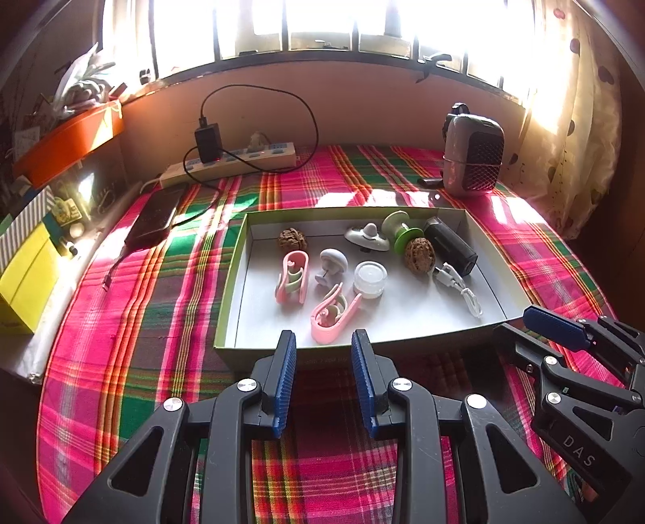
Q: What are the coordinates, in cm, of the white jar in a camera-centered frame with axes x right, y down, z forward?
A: (3.8, 0.4, 19.5)
